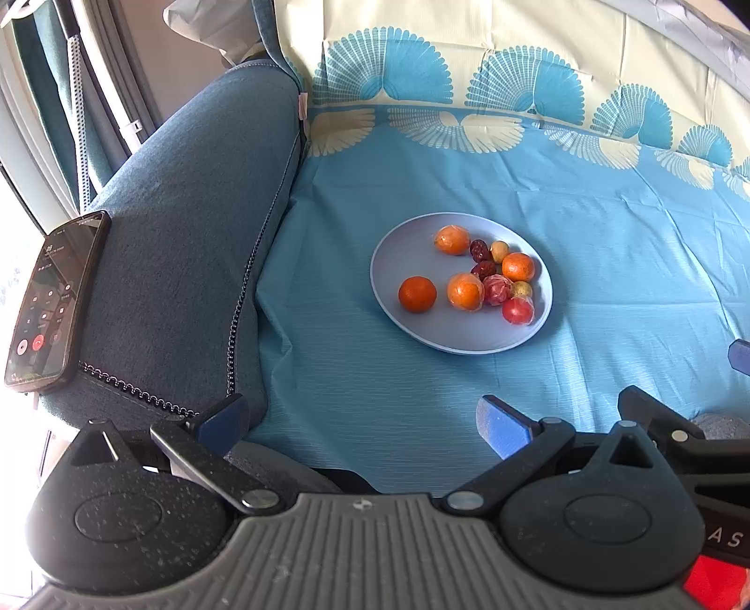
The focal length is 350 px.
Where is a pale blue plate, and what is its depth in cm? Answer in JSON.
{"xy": [403, 244], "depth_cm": 39.1}
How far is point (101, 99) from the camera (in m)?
0.489
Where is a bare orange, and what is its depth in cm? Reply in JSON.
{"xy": [417, 293], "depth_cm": 33.9}
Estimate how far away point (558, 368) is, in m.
0.305
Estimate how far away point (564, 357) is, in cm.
31.0
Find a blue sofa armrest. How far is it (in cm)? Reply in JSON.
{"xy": [188, 225], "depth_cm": 27.0}
